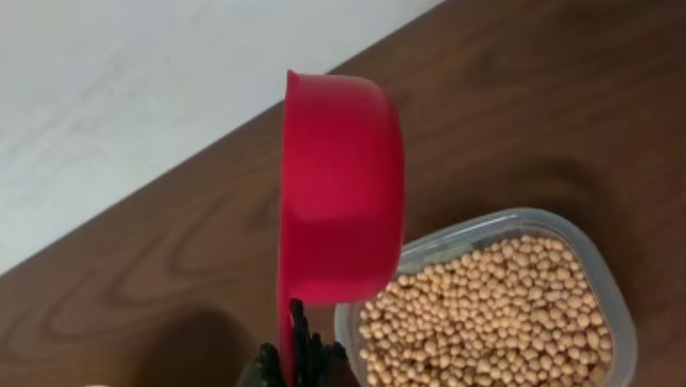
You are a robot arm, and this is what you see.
The range from the camera to the surface at [596, 82] is 42 centimeters.
Relative to the camera, the surface at [195, 247] is deeper than the surface at [296, 373] by 47 centimeters.
The surface at [565, 295] and the surface at [547, 304] are 1 centimeter apart.
The depth at the surface at [661, 34] is 41 centimeters.
The image puts the surface at [565, 295] at a depth of 33 centimeters.
The surface at [547, 304] appears at a camera distance of 34 centimeters.
In the real scene, the surface at [661, 34] and the surface at [31, 115] are separated by 49 centimeters, point to point.
From where the picture was taken, the surface at [31, 115] is about 48 centimeters away.
